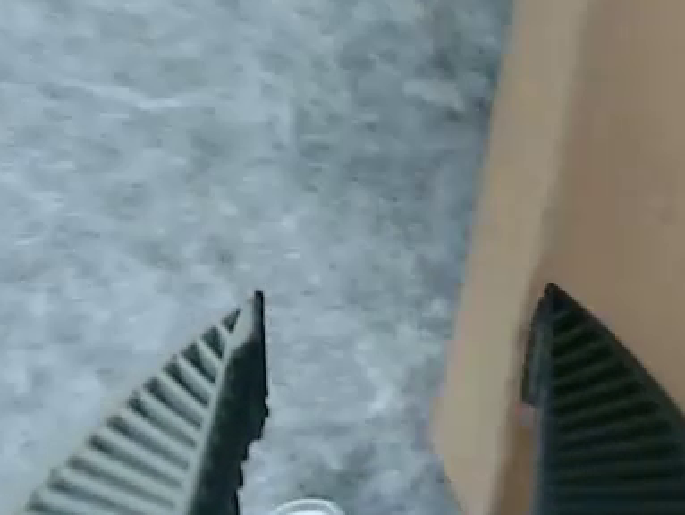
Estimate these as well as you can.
[INFO] the spot at pixel <312, 152> observed depth: 164 millimeters
[INFO] distance camera to the spot at pixel <635, 410>: 101 millimeters
[INFO] the spot at pixel <199, 109> camera distance: 162 millimeters
[INFO] depth of the spot at pixel <33, 354>: 171 millimeters
[INFO] the spot at pixel <58, 9> observed depth: 159 millimeters
[INFO] estimated depth of the spot at pixel <290, 312>: 170 millimeters
